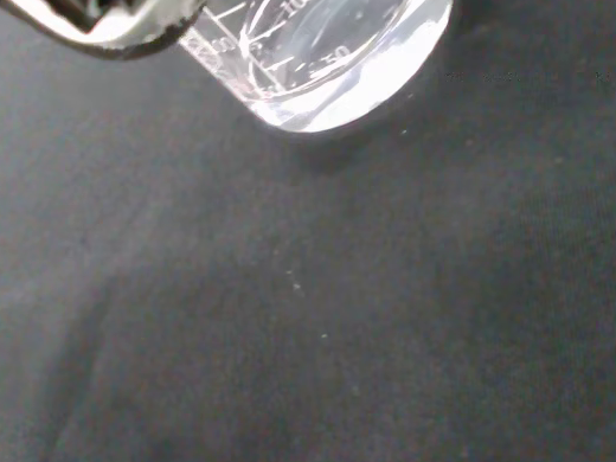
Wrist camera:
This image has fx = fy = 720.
Comparing the surface at (x=442, y=443) with the surface at (x=288, y=187), the object at greater depth is the surface at (x=288, y=187).
Comparing the surface at (x=64, y=297) with the surface at (x=607, y=299), the object at greater depth is the surface at (x=64, y=297).
Comparing the surface at (x=493, y=135) with the surface at (x=257, y=178), the object at greater depth is the surface at (x=257, y=178).
The distance from the camera to the surface at (x=199, y=43) comes out to 0.176 metres.
The real-world distance between the surface at (x=288, y=187) and the surface at (x=493, y=135) is approximately 0.054 metres.
Taking depth into account, the surface at (x=199, y=43) and the surface at (x=257, y=178) are 0.038 metres apart.
